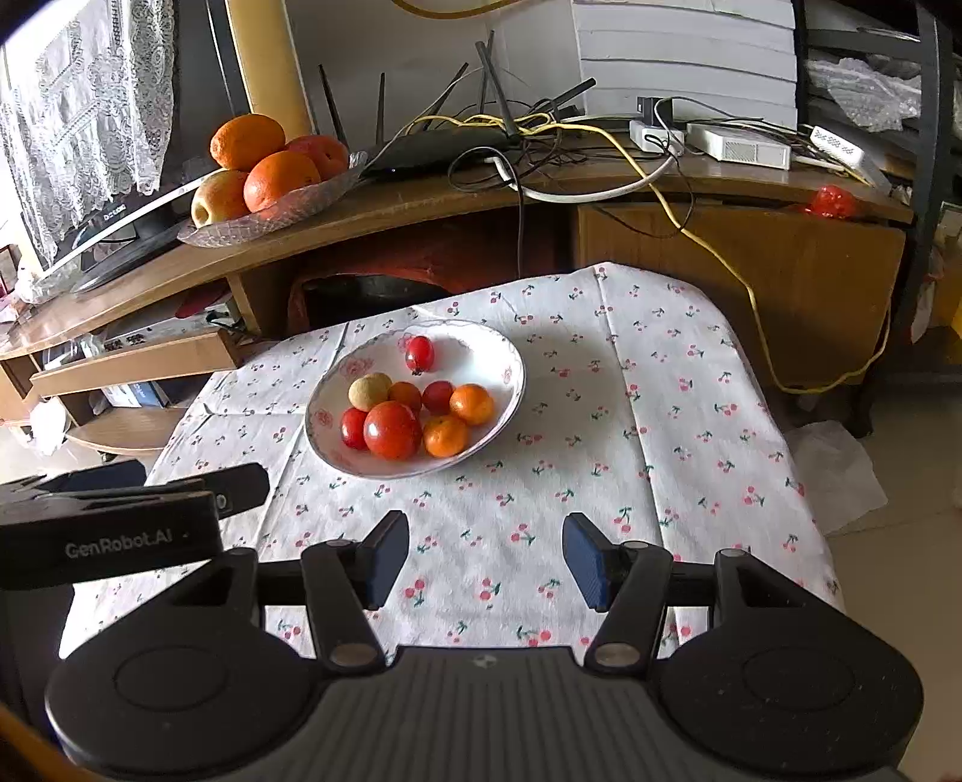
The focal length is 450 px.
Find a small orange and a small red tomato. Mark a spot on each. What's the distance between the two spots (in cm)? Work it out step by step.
Small orange: pixel (445, 432), depth ≈ 31.2 cm
Small red tomato: pixel (419, 357), depth ≈ 39.1 cm
Offset across the image ≈ 7.1 cm
Depth offset = 39.1 - 31.2 = 7.9 cm
Straight-line distance = sqrt(offset across the image^2 + depth offset^2) = sqrt(7.1^2 + 7.9^2) = 10.6 cm
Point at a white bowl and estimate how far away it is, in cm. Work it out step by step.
Pixel: (469, 351)
Opposite edges: (306, 432), (524, 368)
Size in the image = sqrt((524 - 306)^2 + (432 - 368)^2) = 227 px
Real size ≈ 18.1 cm
Distance from the camera = focal length * real size / size in the image = 450 * 18.1 / 227 = 35.9 cm
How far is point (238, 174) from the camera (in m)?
0.401
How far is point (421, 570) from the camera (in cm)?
27.4
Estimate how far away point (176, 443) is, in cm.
40.8
